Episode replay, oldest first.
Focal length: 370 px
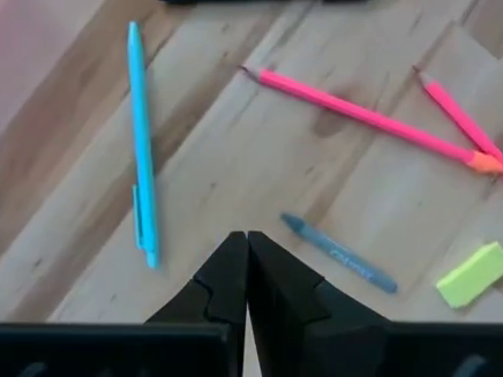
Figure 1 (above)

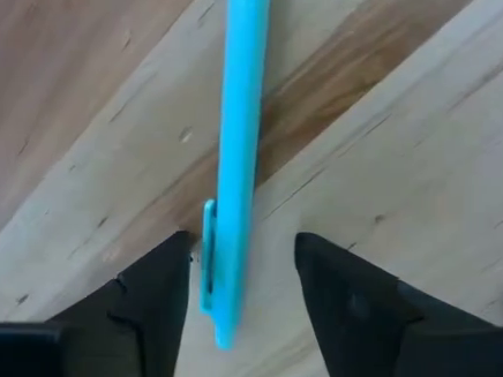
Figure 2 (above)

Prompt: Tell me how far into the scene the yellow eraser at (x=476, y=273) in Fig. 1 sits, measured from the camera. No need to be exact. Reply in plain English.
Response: That's 260 millimetres.

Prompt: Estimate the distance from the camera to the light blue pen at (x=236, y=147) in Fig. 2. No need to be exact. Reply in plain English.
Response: That's 81 millimetres.

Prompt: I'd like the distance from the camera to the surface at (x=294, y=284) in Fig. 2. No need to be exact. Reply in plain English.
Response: Around 105 millimetres.

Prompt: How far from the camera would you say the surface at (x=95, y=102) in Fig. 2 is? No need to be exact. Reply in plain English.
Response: Approximately 82 millimetres.

